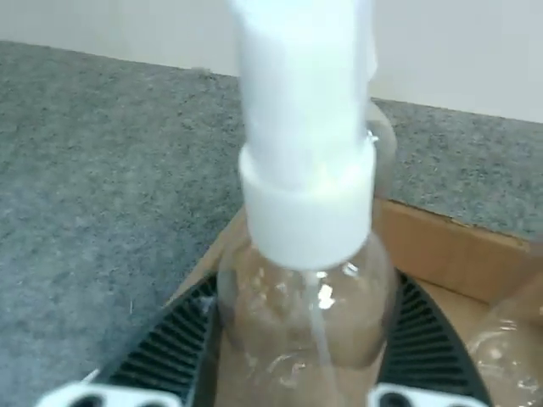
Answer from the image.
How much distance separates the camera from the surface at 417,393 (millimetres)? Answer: Estimated at 73 millimetres.
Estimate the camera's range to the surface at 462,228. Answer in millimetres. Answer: The depth is 152 millimetres.
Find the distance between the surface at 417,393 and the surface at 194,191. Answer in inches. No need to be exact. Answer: Looks like 7 inches.
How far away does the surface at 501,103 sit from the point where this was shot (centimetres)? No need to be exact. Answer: It's about 26 centimetres away.
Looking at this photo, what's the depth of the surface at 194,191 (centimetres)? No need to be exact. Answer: Close to 23 centimetres.
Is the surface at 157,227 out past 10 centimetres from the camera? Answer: yep
